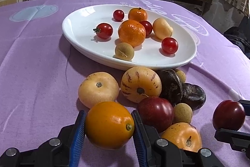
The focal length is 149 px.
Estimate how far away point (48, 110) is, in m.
0.161
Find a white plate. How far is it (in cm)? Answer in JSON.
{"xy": [84, 32], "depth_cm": 28.1}
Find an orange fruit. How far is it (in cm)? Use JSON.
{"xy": [109, 124], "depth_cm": 9.7}
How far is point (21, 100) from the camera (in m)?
0.164
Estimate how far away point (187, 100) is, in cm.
16.5
